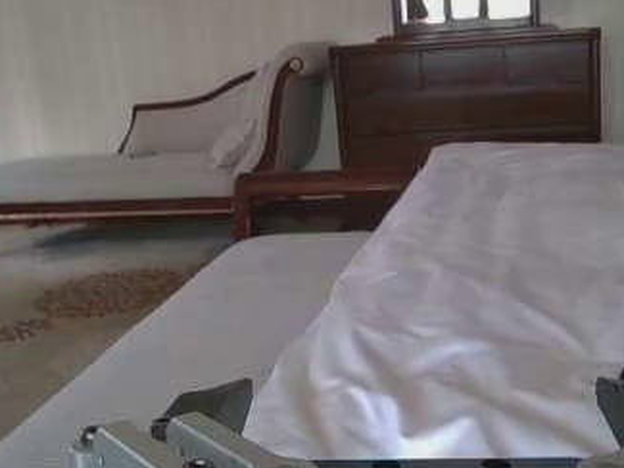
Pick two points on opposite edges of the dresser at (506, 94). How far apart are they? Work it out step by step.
True span ≈ 114.1 cm
Edges: (336, 108), (600, 87)
Apparent span = √((600 − 336)² + (108 − 87)²) = 265 px
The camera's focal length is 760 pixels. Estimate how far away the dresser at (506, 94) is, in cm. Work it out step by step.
Depth = focal length × true span / apparent span = 760 × 114.1 / 265 = 327.2 cm
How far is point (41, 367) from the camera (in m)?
2.295
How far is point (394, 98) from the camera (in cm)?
332.0
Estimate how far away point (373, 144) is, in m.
3.380
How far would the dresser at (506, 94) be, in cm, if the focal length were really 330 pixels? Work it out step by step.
Depth = focal length × true span / apparent span = 330 × 114.1 / 265 = 142.1 cm
